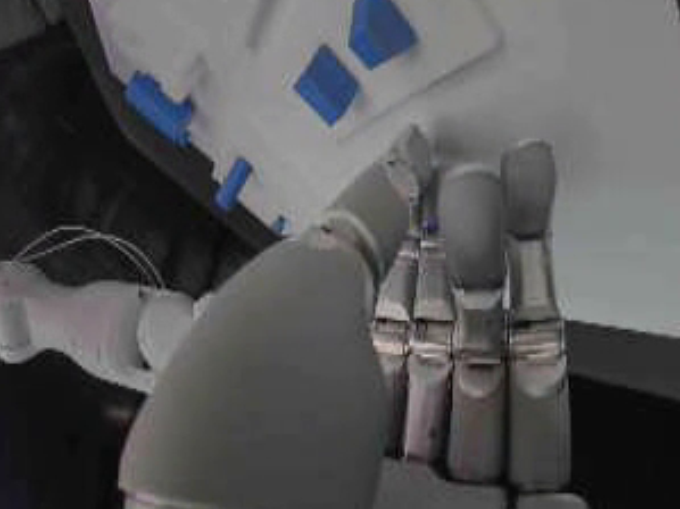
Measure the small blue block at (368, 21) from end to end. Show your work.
Physical span ≈ 1.9 cm
Edge pixels: (354, 1), (395, 56)
Span in the image = √((395 − 354)² + (56 − 1)²) = 69 px
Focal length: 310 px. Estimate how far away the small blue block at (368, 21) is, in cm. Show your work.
Depth = focal length × physical span ÷ span in the image = 310 × 1.9 ÷ 69 = 8.5 cm
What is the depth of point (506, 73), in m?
0.087
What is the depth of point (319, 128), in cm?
16.2
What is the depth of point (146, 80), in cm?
20.8
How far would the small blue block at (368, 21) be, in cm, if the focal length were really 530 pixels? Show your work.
Depth = focal length × physical span ÷ span in the image = 530 × 1.9 ÷ 69 = 14.6 cm
